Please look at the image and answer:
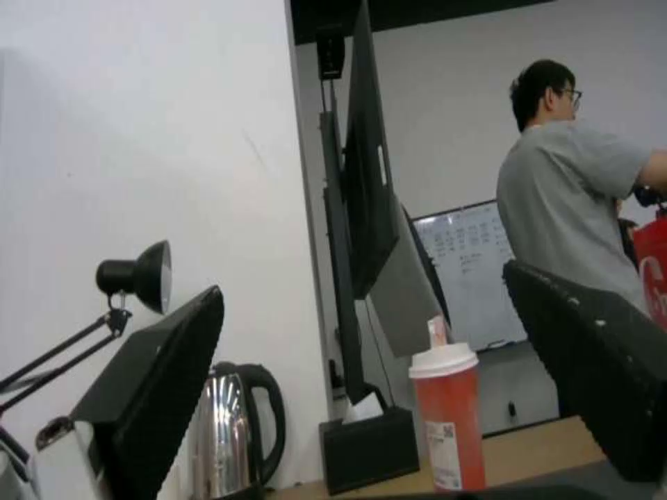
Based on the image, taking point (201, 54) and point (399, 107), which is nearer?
point (201, 54)

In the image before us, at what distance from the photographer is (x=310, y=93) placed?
11.552 ft

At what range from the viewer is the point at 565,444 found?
71.4 cm

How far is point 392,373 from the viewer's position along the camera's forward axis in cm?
319.0

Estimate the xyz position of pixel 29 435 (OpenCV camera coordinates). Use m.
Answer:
(-0.746, 0.336, 0.824)

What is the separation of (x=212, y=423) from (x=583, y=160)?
1313mm

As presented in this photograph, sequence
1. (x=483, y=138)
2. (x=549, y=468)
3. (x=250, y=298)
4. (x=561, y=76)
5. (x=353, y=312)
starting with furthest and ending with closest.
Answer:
(x=483, y=138) → (x=561, y=76) → (x=353, y=312) → (x=250, y=298) → (x=549, y=468)

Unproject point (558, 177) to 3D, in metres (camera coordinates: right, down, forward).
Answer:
(0.808, -0.204, 1.208)

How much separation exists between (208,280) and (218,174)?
22.1 centimetres

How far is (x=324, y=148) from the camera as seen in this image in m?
1.090

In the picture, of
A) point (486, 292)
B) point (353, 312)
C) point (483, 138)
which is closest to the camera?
point (353, 312)

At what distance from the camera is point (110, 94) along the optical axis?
971 mm

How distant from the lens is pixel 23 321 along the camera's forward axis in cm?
86.1

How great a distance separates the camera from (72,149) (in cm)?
94.5

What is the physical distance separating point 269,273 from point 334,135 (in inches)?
16.41

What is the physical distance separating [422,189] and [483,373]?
144.6 centimetres

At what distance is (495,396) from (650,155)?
2.529 m

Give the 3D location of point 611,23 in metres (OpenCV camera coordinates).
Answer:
(2.981, -1.857, 3.622)

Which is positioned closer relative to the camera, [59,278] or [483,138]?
[59,278]

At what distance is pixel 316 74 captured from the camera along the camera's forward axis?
11.631 feet

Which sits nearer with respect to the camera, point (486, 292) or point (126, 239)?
point (126, 239)

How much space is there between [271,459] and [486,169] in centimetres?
325.1

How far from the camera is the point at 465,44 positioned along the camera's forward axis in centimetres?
359.1
